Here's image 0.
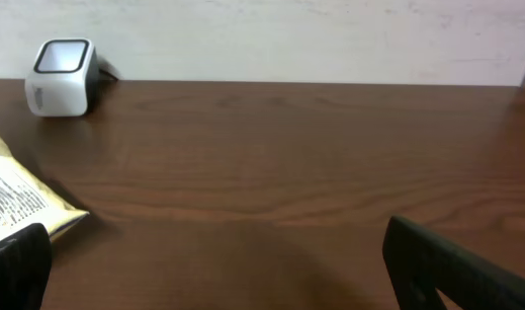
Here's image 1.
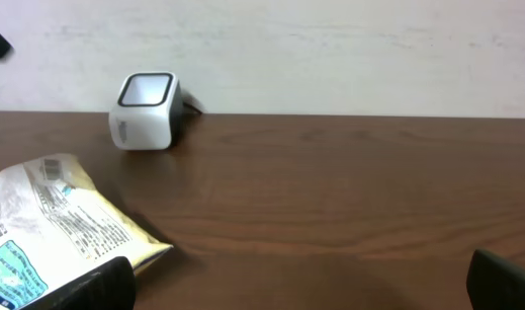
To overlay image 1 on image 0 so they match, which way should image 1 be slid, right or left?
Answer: left
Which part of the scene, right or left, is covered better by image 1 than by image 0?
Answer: left
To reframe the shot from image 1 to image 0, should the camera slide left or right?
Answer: right
